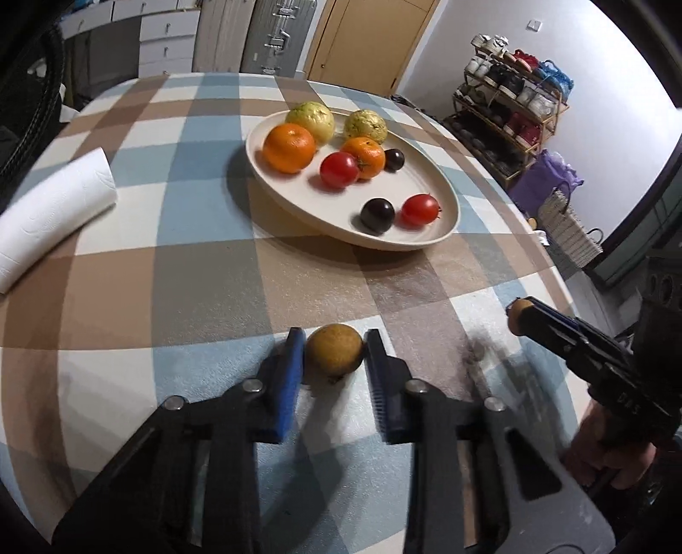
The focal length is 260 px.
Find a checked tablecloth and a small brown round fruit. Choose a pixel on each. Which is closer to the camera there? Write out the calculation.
Checked tablecloth: pixel (205, 272), depth: about 13.6 cm
Small brown round fruit: pixel (334, 354), depth: about 11.0 cm
Depths: 11.0 < 13.6
Closer to the camera: small brown round fruit
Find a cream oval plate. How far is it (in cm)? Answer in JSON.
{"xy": [313, 199], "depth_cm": 19.4}
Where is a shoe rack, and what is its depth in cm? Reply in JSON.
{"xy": [507, 110], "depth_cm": 119.5}
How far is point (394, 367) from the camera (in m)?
0.091
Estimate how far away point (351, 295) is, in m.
0.160
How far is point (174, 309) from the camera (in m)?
0.118
